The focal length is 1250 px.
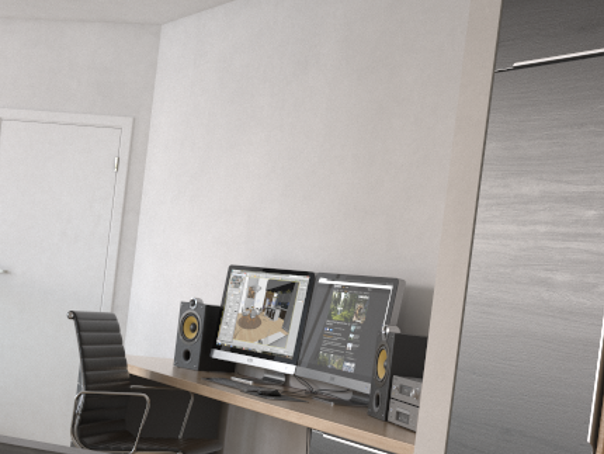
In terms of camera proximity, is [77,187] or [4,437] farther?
[77,187]

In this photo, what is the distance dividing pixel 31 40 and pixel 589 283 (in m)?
5.27

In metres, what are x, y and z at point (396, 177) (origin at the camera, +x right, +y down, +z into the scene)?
(0.39, -0.20, 5.25)

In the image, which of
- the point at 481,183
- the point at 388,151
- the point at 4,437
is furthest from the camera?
the point at 388,151

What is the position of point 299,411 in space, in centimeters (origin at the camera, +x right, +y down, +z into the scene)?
(-1, 68, 458)

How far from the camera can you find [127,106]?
7628 millimetres

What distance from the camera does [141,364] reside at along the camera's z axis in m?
5.98

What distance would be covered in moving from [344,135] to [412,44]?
1.84ft

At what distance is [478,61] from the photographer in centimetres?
389

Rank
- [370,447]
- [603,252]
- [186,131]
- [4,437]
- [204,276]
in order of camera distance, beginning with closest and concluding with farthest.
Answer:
1. [4,437]
2. [603,252]
3. [370,447]
4. [204,276]
5. [186,131]

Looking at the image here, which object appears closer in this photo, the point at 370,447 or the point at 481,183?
the point at 481,183

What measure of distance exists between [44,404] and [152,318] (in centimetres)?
101

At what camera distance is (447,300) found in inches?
152

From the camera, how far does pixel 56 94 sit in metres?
7.75

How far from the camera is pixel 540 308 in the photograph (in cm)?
350

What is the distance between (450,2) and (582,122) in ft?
5.74

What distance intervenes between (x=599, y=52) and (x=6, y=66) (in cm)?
519

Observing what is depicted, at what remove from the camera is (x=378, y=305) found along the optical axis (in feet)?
16.2

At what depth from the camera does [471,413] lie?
12.1 ft

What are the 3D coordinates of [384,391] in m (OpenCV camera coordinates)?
(0.30, 0.61, 4.62)

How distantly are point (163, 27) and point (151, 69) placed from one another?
0.85 feet

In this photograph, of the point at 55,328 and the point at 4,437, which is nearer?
the point at 4,437

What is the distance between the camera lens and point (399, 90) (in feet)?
17.4
